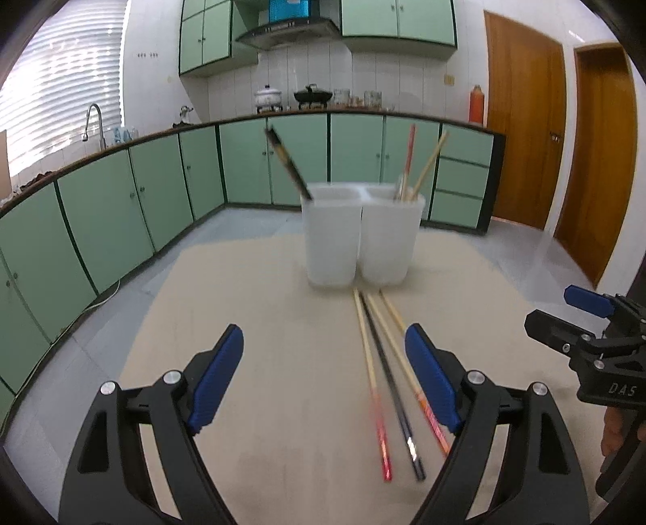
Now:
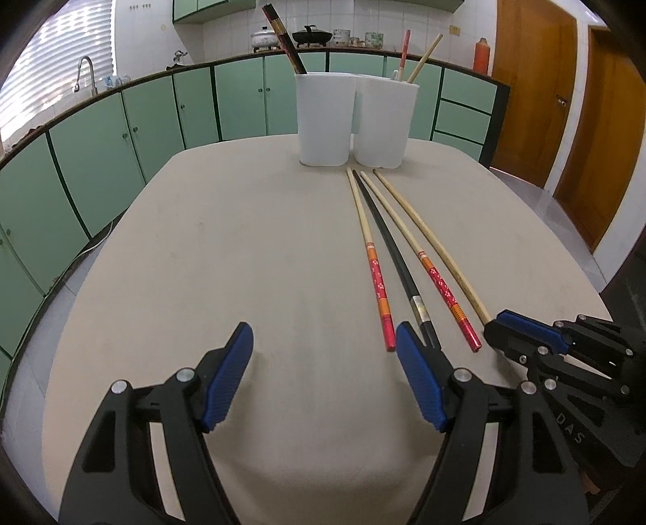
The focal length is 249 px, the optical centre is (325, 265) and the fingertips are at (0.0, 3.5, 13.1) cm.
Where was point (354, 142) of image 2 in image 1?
[360, 252]
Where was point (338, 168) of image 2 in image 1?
[345, 289]
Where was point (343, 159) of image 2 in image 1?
[350, 276]
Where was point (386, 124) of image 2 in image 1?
[391, 245]
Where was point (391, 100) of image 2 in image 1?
[395, 222]
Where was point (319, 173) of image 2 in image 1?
[327, 299]
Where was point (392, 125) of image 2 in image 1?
[396, 245]
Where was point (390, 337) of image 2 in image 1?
[387, 473]
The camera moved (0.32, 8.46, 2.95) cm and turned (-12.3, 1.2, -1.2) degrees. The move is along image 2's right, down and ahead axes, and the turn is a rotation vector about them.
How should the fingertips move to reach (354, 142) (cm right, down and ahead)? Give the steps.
Same point in image 1: (360, 252)
Lens distortion: too large to triangulate
Estimated depth ≈ 30.2 cm
Right of the camera ≈ 3.9 cm
Down from the camera ≈ -16.4 cm
From the fingertips = (right, down, depth) - fingertips = (3.9, -16.4, 30.2) - (0.0, 3.5, 13.1) = (3.9, -19.9, 17.1) cm
Between the fingers? no
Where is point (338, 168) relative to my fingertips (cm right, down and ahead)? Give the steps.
Same point in image 1: (345, 289)
Lens distortion: too large to triangulate
Estimated depth ≈ 29.9 cm
Right of the camera ≈ 1.7 cm
Down from the camera ≈ -12.3 cm
From the fingertips = (right, down, depth) - fingertips = (1.7, -12.3, 29.9) - (0.0, 3.5, 13.1) = (1.7, -15.8, 16.8) cm
Between the fingers? no
